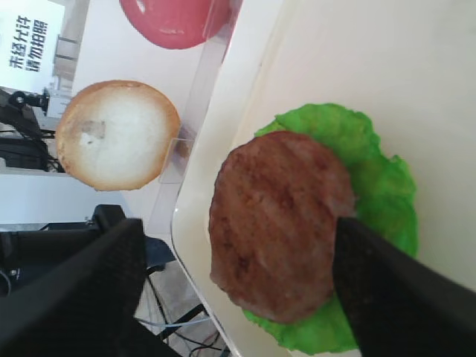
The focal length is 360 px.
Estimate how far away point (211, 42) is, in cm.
25.3
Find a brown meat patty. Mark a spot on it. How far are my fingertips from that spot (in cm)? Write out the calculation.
Where the fingertips would meet: pixel (238, 241), depth ≈ 12.2 cm
Brown meat patty: pixel (278, 269), depth ≈ 14.7 cm
Forward = object depth - fingertip depth = 14.7 - 12.2 = 2.5 cm
Right of the fingertips ≈ 1.6 cm
Down from the fingertips ≈ 1.6 cm
Distance = √(forward² + right² + down²) = √(2.5² + 1.6² + 1.6²) = 3.4 cm
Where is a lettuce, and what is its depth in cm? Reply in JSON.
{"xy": [384, 187], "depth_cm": 14.8}
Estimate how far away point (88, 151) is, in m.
0.278
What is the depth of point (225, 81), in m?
0.246
